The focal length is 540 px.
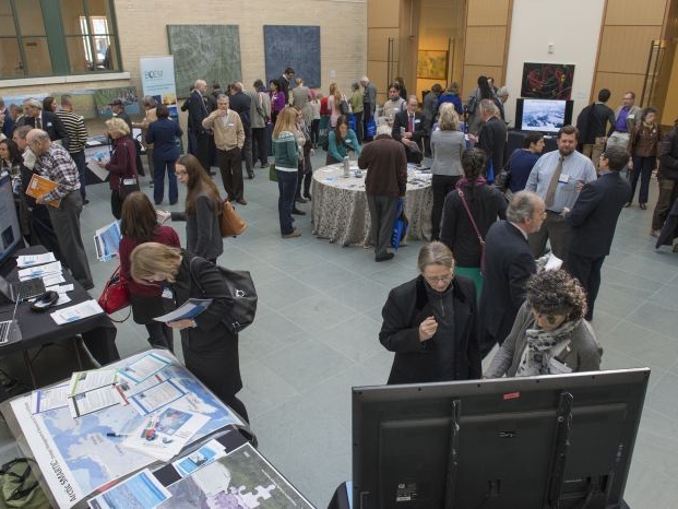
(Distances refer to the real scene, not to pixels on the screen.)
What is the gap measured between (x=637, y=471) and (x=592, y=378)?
6.99 ft

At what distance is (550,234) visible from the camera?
4.94m

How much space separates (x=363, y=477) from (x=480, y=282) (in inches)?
116

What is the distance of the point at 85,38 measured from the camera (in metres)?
10.2

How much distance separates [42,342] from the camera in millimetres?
3312

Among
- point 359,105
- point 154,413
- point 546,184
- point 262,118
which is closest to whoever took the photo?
point 154,413

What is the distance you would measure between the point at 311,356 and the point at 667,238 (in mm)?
4649

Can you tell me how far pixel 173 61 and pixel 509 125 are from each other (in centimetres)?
711

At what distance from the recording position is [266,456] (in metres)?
3.24

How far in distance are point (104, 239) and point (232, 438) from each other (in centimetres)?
214

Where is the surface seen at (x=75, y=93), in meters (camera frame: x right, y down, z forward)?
(-4.89, -2.99, 10.01)

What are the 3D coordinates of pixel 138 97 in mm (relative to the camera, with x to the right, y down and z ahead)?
(-4048, -3159, 10851)

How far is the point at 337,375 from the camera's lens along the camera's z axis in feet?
13.2

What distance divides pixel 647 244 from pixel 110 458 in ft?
21.2

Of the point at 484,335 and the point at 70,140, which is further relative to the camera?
the point at 70,140

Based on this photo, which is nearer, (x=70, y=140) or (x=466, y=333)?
(x=466, y=333)

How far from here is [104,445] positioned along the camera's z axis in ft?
7.75

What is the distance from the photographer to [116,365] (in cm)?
295

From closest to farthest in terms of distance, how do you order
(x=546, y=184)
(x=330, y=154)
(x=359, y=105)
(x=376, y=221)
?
(x=546, y=184) < (x=376, y=221) < (x=330, y=154) < (x=359, y=105)

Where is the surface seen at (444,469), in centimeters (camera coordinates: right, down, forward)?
(30, 60, 151)

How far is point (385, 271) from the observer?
5867mm

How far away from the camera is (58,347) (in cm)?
452

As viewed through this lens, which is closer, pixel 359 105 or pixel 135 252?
pixel 135 252
